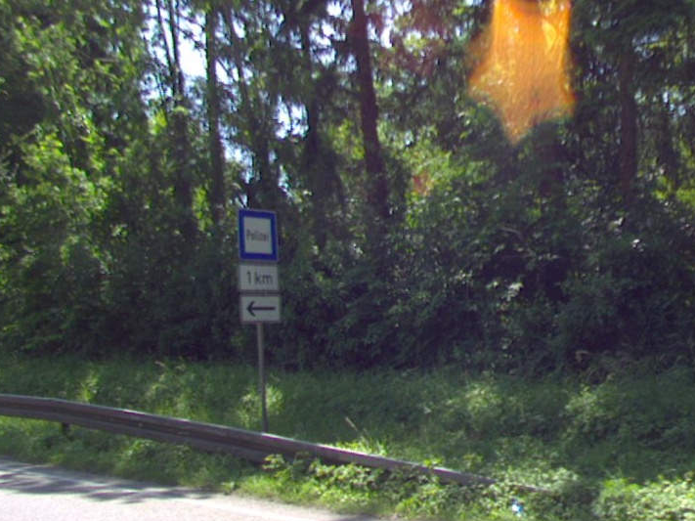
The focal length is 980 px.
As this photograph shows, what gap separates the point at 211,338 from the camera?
1989cm

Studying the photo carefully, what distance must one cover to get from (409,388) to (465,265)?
11.9ft

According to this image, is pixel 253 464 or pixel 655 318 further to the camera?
pixel 655 318

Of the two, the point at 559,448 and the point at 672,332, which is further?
the point at 672,332

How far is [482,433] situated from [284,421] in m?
3.53

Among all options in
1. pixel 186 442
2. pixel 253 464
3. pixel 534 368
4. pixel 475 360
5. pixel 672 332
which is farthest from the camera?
pixel 475 360

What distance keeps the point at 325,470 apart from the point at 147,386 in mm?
9319

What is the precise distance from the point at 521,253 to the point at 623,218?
6.42 feet

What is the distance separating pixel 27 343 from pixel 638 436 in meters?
15.5

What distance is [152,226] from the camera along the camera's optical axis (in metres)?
21.0

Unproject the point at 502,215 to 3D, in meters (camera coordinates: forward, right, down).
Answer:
(16.74, 2.71, -0.74)

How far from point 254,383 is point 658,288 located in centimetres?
670

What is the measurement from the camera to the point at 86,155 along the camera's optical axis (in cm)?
2524

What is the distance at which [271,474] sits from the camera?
1003 centimetres

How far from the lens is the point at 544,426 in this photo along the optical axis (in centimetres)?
1111

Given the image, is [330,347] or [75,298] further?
[75,298]

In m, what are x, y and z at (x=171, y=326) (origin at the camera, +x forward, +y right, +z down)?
(19.92, -3.50, 1.33)

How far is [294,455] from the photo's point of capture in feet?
32.2

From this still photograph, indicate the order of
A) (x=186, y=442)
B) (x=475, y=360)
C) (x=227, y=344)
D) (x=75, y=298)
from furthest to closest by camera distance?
(x=75, y=298) → (x=227, y=344) → (x=475, y=360) → (x=186, y=442)

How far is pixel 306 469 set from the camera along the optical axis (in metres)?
9.54

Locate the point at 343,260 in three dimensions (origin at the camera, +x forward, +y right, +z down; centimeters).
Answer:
(1684, -4, 2)

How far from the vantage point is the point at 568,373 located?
1316 cm

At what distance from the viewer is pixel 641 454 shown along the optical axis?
32.4ft
